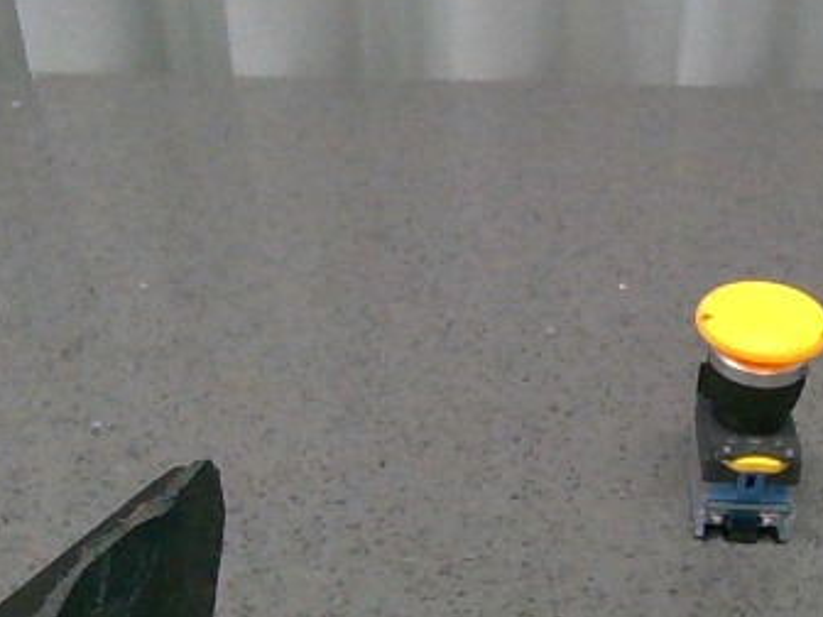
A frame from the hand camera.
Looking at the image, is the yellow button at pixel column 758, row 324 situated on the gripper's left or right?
right

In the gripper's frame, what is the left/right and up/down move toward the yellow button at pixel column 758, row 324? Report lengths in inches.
right by 2.3 inches; down by 3.1 inches

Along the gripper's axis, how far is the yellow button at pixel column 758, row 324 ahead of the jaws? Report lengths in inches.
6.0 inches

